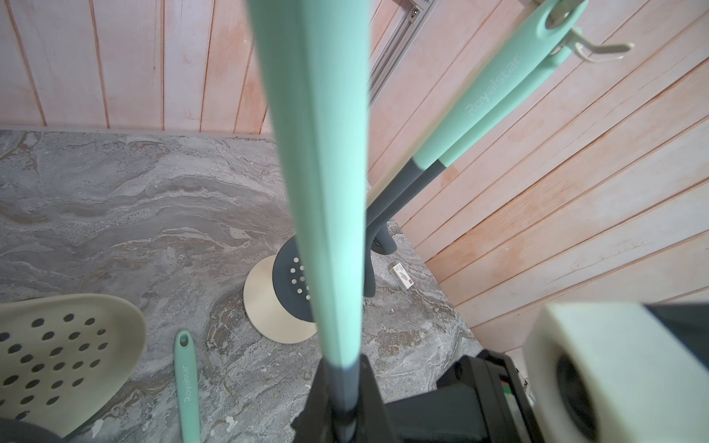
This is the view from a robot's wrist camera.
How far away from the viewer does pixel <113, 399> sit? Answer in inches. 9.7 in
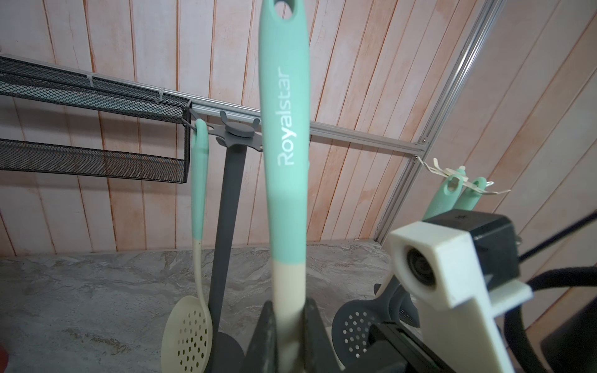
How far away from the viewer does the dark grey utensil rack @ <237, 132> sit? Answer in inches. 7.2 in
